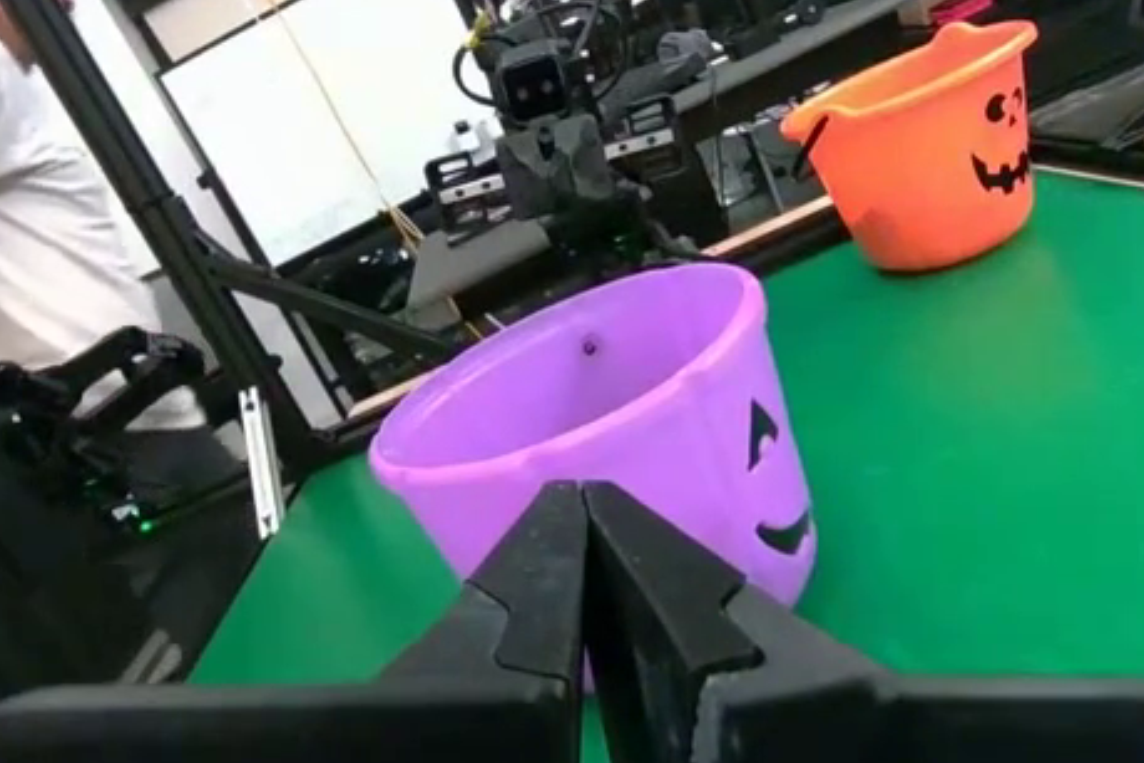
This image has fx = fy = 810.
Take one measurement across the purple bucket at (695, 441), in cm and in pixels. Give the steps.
Physical size ~ 14.9 cm
Opposite edges: (409, 507), (787, 422)
Size in the image = sqrt((787 - 409)**2 + (507 - 422)**2) = 387 px
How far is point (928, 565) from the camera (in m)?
0.33
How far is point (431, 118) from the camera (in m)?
3.69
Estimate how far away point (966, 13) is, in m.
2.16
